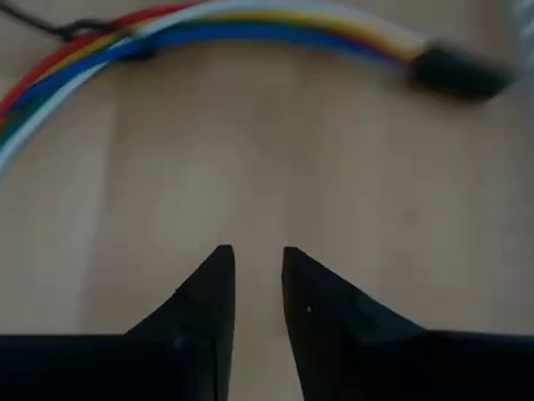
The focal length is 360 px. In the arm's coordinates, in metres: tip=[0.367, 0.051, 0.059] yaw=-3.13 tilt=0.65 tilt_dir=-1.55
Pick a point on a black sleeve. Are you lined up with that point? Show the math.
Black sleeve: pixel (456, 69)
Where the gripper would land if it went straight down: (240, 280)
Offset right in the image ≈ 0.107 m
Offset up in the image ≈ 0.102 m
Image right, in the arm's axes = (cos(yaw), sin(yaw)) = (cos(-3.13), sin(-3.13)) = (-1.000, -0.012)
Image up, in the arm's axes = (-sin(yaw), cos(yaw)) = (0.012, -1.000)
Move = offset right * image right + offset up * image up = 0.107 * (-1.000, -0.012) + 0.102 * (0.012, -1.000) = (-0.106, -0.103) m
Goal = tip + move = (0.367, 0.051) + (-0.106, -0.103) = (0.261, -0.052) m
Length of the move = sqrt((-0.106)^2 + (-0.103)^2) = 0.148 m
Lined up (within 0.02 m)? 0.148 >= 0.02, so no
